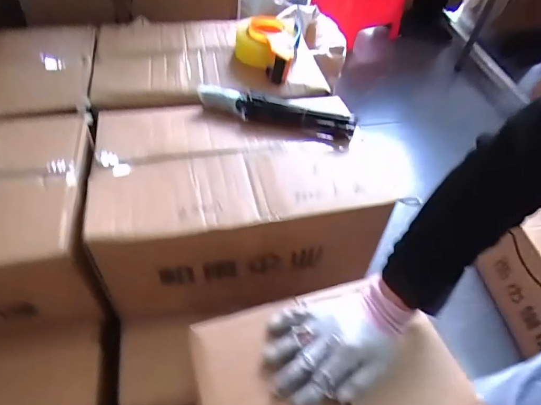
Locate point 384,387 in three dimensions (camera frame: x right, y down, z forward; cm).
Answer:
(12.1, 19.9, 44.4)

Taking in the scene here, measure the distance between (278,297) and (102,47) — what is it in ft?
1.98

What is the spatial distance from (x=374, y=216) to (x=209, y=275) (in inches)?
10.68

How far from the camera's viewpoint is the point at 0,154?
0.65m

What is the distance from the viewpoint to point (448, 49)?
1937 millimetres

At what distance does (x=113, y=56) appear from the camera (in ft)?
2.52

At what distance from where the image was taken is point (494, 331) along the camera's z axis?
121.0cm

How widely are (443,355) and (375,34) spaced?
1857 mm

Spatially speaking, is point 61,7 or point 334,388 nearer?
point 334,388

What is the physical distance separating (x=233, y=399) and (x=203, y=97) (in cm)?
50.4

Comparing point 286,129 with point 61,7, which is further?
point 61,7

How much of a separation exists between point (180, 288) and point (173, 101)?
1.153ft

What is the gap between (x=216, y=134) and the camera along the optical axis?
69.5 centimetres

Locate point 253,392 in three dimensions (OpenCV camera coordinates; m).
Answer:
(-0.019, 0.203, 0.433)

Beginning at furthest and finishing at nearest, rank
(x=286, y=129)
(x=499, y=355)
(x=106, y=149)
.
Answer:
(x=499, y=355) > (x=286, y=129) > (x=106, y=149)

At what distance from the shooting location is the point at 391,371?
454mm

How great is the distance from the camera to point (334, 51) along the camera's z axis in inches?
42.90

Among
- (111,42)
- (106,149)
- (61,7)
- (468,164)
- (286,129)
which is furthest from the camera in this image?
(61,7)

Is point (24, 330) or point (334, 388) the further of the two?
point (24, 330)

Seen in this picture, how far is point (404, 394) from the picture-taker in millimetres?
448

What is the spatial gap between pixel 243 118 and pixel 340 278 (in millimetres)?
330

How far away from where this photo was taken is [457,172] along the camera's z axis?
0.41 meters

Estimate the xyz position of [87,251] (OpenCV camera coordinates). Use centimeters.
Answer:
(-25.3, 6.7, 54.0)
